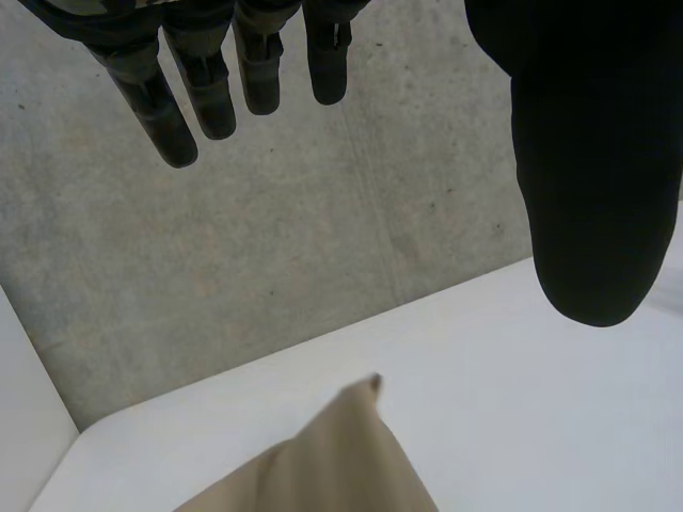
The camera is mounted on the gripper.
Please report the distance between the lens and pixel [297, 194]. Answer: around 67.7 cm
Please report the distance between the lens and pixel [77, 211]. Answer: around 61.3 cm
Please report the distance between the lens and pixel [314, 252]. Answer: around 70.1 cm
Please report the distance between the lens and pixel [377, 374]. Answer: around 54.3 cm
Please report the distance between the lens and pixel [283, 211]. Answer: around 67.7 cm
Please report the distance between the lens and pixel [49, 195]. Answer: around 60.2 cm
